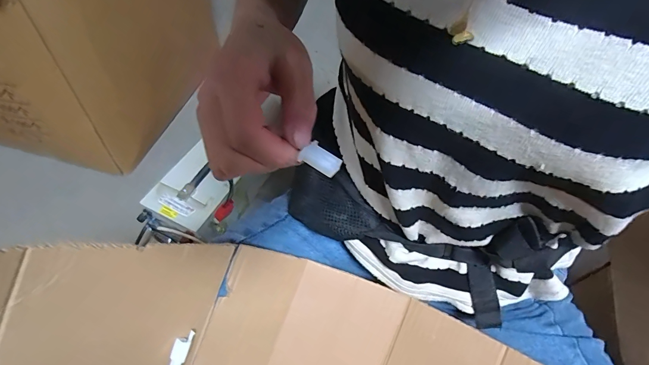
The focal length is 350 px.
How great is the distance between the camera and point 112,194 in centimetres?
105.6

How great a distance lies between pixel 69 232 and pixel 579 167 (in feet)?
3.801

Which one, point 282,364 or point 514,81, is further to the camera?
point 282,364

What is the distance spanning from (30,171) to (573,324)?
3.858 ft

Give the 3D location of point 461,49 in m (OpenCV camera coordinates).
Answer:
(0.072, -0.070, 0.185)

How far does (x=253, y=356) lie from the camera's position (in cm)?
38.4

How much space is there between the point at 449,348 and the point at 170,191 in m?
0.641

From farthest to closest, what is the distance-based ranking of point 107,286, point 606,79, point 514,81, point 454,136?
point 107,286 → point 454,136 → point 514,81 → point 606,79

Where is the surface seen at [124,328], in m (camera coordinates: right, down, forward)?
(-0.162, 0.119, 0.286)

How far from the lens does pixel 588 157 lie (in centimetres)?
17.3

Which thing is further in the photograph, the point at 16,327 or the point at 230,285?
the point at 230,285

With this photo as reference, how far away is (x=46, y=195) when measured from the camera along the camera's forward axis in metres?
0.932

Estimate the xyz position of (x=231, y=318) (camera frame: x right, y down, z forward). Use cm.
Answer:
(-9.6, 14.1, 36.5)

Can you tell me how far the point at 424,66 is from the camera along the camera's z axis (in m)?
0.194

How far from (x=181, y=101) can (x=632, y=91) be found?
1096mm

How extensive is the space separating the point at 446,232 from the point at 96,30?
0.809 m

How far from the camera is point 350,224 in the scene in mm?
364

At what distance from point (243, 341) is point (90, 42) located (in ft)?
2.330

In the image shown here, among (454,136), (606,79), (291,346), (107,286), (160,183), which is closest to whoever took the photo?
(606,79)

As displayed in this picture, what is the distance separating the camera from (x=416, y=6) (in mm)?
184

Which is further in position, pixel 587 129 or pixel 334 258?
pixel 334 258

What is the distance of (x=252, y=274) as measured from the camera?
36.4cm

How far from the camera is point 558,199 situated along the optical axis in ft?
0.739
